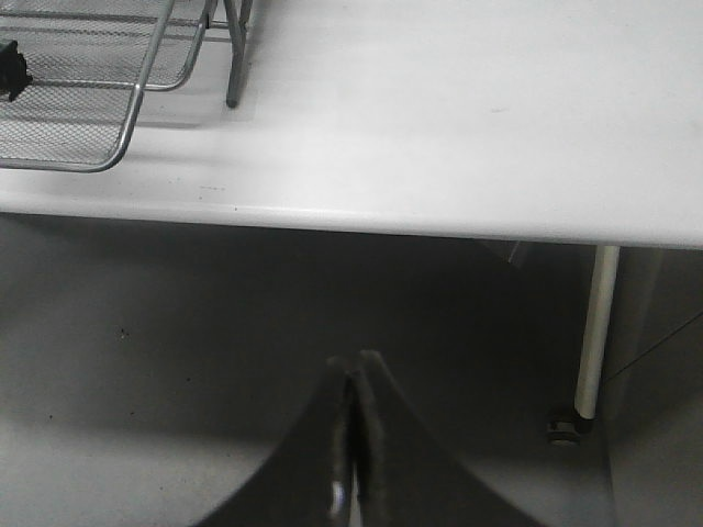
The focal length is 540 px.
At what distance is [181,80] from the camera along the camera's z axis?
45.1 centimetres

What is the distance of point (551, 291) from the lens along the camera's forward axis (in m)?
1.21

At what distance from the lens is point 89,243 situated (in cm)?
128.1

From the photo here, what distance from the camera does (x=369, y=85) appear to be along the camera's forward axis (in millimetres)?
512

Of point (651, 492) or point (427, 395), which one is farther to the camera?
point (427, 395)

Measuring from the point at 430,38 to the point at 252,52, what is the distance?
17.7cm

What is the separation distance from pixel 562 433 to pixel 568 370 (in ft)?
0.47

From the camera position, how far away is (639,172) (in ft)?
1.50

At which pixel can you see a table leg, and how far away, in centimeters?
(593, 329), 92.0 centimeters

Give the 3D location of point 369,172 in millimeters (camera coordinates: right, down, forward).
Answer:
(18, -67, 463)

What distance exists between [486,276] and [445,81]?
77.3 centimetres

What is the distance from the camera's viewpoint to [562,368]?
112.2 cm

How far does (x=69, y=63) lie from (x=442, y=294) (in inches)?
34.51

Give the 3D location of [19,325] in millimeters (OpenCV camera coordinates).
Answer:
(-721, 163, 1196)

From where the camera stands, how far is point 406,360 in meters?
1.14

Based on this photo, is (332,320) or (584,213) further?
(332,320)

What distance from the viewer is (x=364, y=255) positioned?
1.25m

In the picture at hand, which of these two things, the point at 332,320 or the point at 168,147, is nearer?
the point at 168,147
